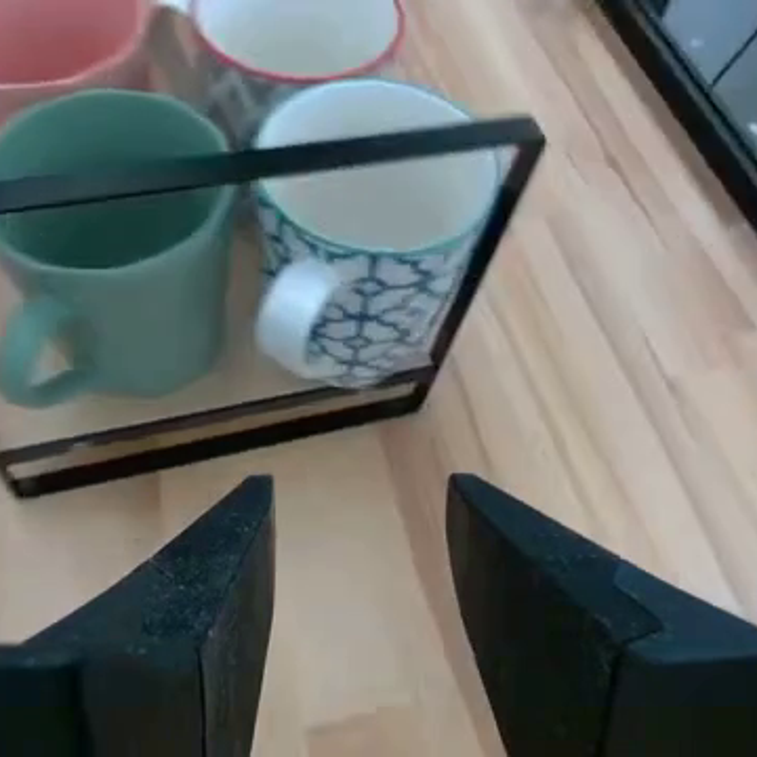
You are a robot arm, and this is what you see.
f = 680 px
[request] Which has fewer pixel columns between it and the image's left edge: the handle at <305, 282> or the mug at <114, 263>?
[reply] the mug
[request] If the image were flipped vertically, which would be further left, the mug at <114, 263> or the handle at <305, 282>?
[reply] the mug
